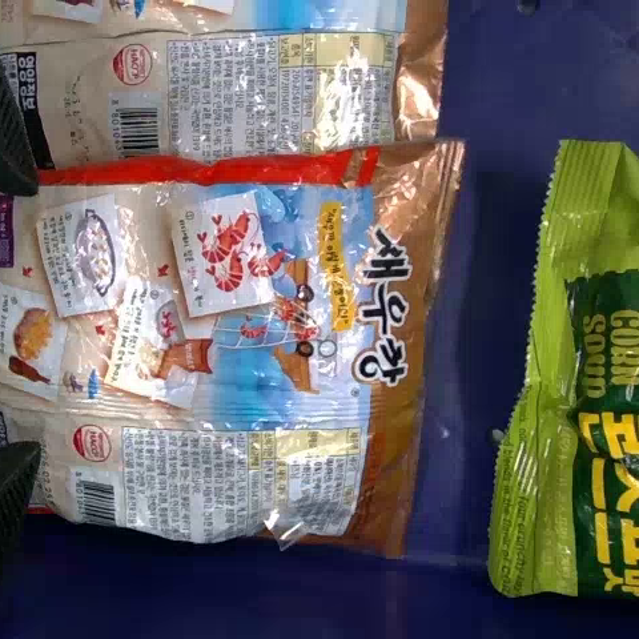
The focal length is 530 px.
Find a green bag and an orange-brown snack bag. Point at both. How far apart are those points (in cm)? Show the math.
Green bag: pixel (617, 400), depth ~ 17.0 cm
Orange-brown snack bag: pixel (211, 332), depth ~ 18.2 cm
Difference in the image plane ~ 13.5 cm
Depth difference = 18.2 - 17.0 = 1.2 cm
Total distance = sqrt(difference in the image plane**2 + depth difference**2) = sqrt(13.5**2 + 1.2**2) = 13.6 cm
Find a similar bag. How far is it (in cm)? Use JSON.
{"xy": [225, 93], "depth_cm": 19.2}
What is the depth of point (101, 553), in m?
0.22
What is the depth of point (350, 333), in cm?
18.2
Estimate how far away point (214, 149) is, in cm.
19.3
